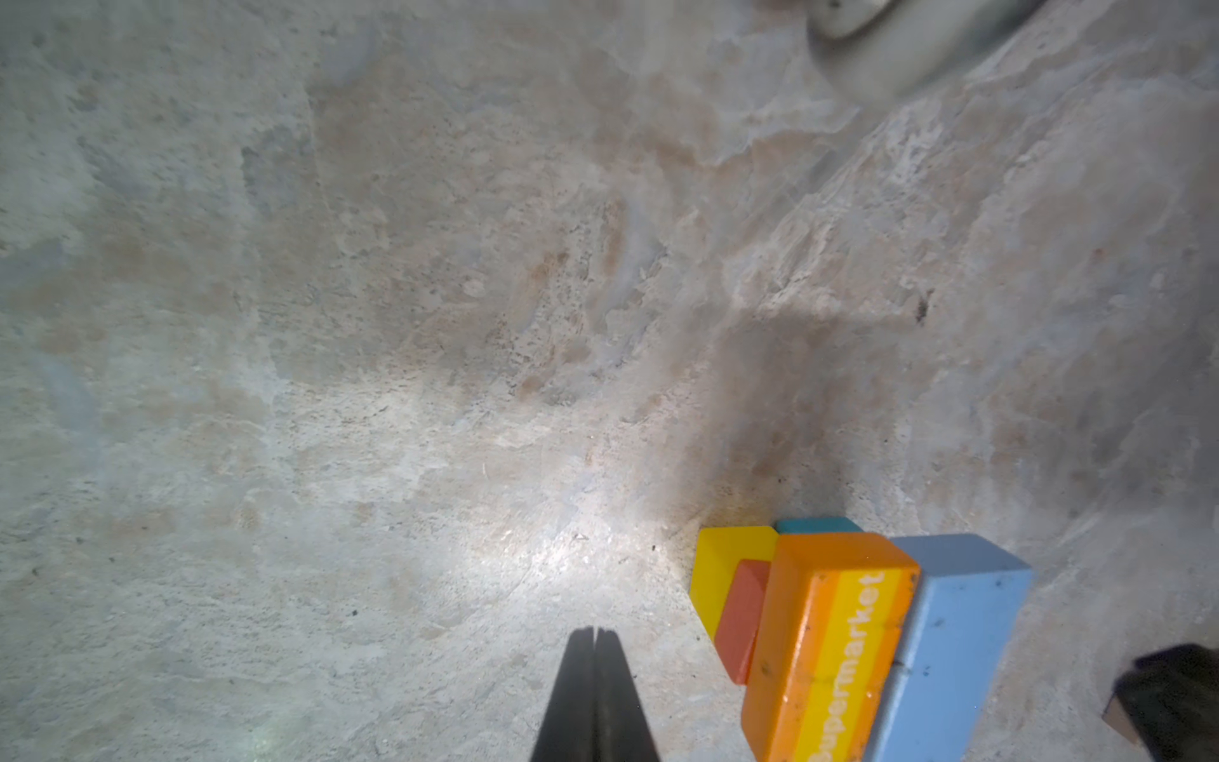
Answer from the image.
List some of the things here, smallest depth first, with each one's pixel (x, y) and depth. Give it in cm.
gray metal object: [882, 53], 7.1 cm
orange supermarket block: [835, 606], 9.6 cm
light blue block: [971, 592], 10.0 cm
red block: [736, 633], 12.2 cm
yellow block: [719, 551], 14.4 cm
light blue block: [822, 524], 16.0 cm

